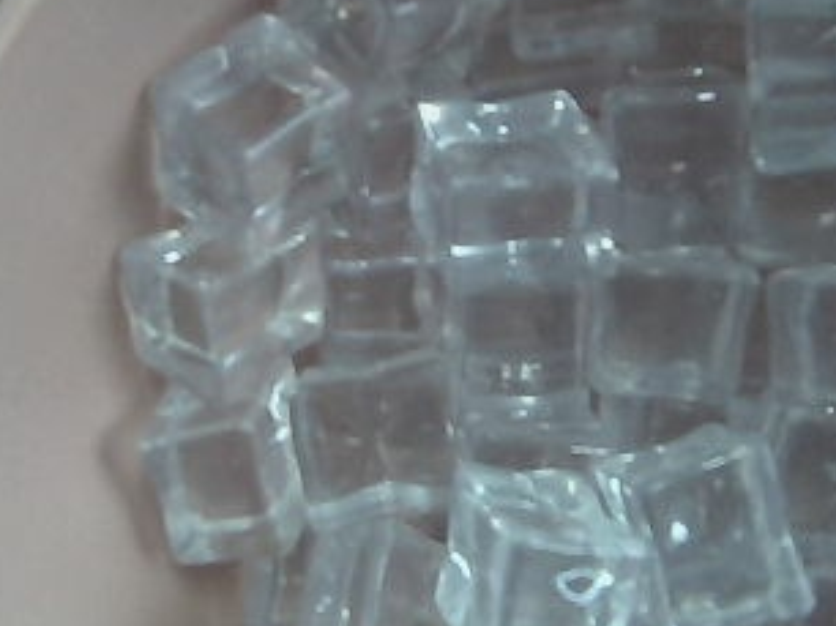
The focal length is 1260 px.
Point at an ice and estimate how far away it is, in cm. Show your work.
Pixel: (219, 466)
Edges: (212, 401), (229, 559)
Size in the image = √((229 − 212)² + (559 − 401)²) = 159 px
Real size ≈ 2.4 cm
Distance from the camera = focal length × real size / size in the image = 1260 × 2.4 / 159 = 19.0 cm
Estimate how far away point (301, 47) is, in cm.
17.1
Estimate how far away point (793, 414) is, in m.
0.178
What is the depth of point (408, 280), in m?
0.184
